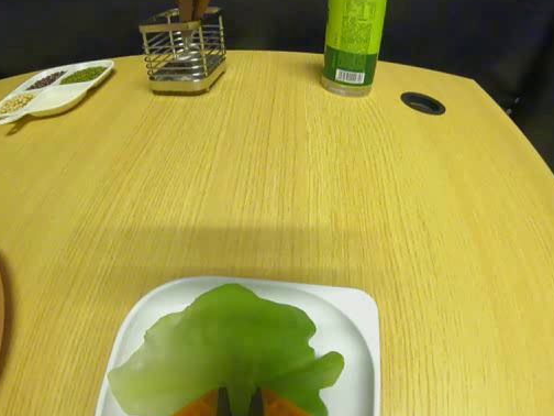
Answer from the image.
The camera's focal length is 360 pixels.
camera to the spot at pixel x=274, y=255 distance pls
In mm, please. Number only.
232
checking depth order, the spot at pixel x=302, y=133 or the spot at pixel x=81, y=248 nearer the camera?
spot at pixel x=81, y=248
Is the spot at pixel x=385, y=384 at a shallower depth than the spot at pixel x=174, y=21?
yes
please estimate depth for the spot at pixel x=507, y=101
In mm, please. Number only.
672
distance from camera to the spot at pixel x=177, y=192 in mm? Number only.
274
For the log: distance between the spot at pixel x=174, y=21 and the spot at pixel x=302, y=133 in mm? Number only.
233
